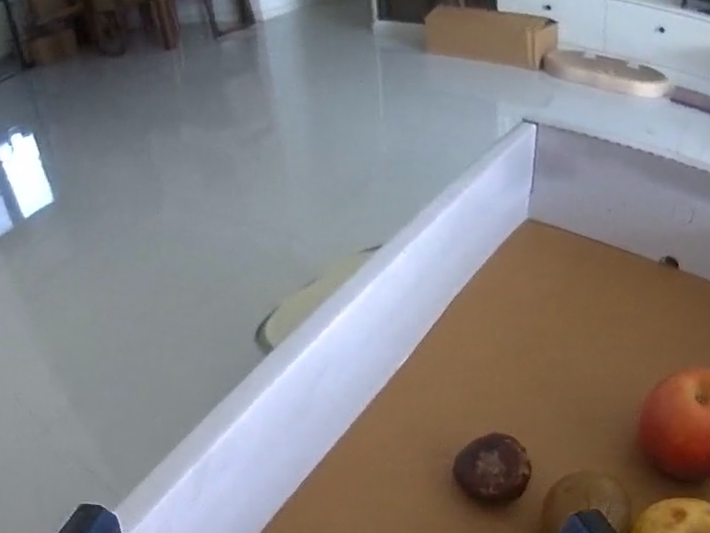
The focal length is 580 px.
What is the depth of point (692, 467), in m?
0.276
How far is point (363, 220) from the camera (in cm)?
156.0
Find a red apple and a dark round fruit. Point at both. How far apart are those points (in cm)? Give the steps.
Red apple: at (693, 414), depth ~ 27.3 cm
Dark round fruit: at (490, 469), depth ~ 29.6 cm
Difference across the image ~ 11.8 cm
Depth difference = 29.6 - 27.3 = 2.3 cm
Total distance = sqrt(difference across the image**2 + depth difference**2) = sqrt(11.8**2 + 2.3**2) = 12.0 cm
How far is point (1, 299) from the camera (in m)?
1.477
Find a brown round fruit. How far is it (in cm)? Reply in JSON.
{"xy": [578, 491], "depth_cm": 26.4}
